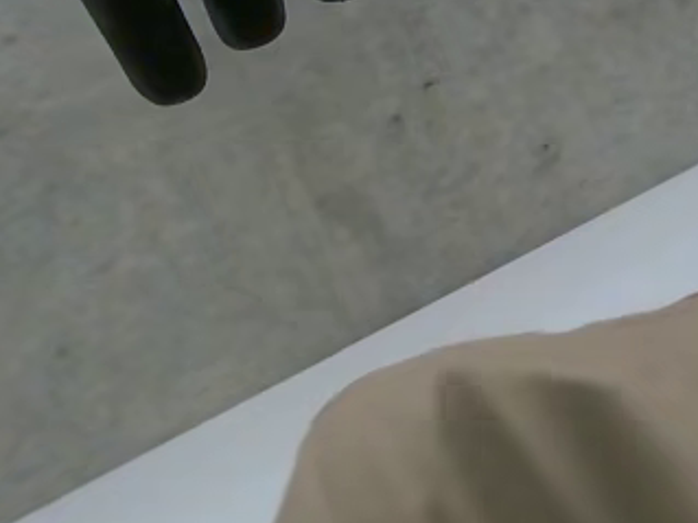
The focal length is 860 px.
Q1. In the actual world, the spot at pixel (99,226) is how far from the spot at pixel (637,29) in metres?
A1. 0.48 metres.

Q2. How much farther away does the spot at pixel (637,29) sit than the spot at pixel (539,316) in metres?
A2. 0.13 metres.

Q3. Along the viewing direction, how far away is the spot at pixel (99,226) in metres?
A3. 0.68 metres.

